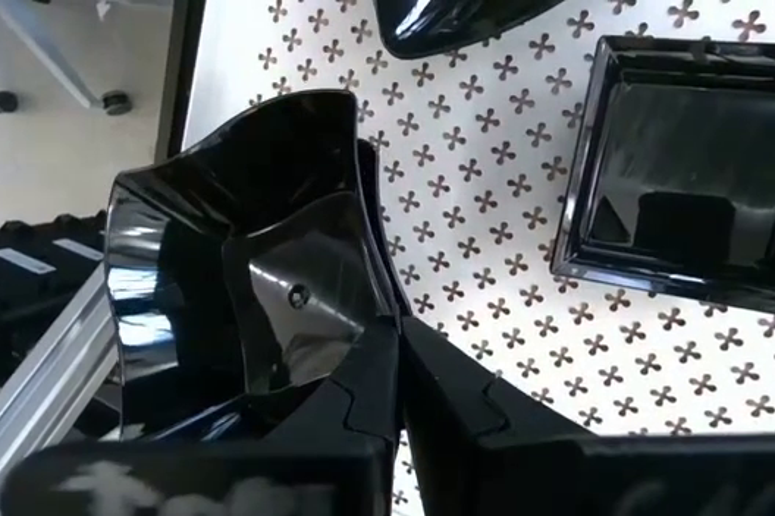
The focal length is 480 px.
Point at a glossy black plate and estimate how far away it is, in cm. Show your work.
Pixel: (697, 210)
Edges: (687, 296), (733, 42)
Apparent size = √((733 - 687)² + (296 - 42)²) = 258 px
Real size ≈ 6.4 cm
Distance from the camera = focal length · real size / apparent size = 480 · 6.4 / 258 = 11.9 cm
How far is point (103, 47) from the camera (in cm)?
119.9
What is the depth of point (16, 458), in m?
0.154
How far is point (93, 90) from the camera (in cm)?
123.5
